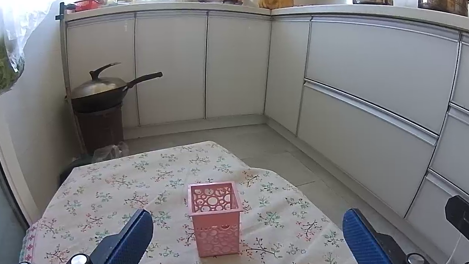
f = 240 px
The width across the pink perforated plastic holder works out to 68 mm.
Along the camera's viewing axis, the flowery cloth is 406 mm out.
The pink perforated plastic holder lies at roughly 387 mm from the camera.
